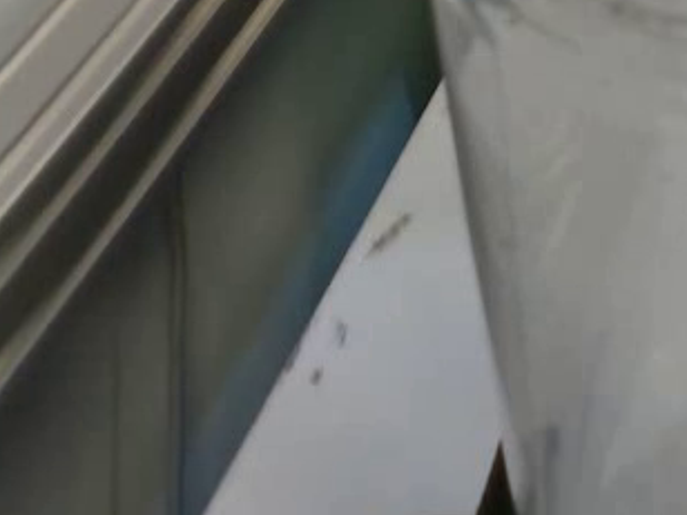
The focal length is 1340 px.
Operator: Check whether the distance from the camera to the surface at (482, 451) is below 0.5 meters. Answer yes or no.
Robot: yes
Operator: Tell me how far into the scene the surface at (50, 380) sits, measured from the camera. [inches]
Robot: 22.6
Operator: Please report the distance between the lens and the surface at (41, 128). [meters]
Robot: 0.492
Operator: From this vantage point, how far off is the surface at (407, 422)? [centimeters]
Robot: 35.0
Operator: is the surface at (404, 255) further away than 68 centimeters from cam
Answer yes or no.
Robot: no
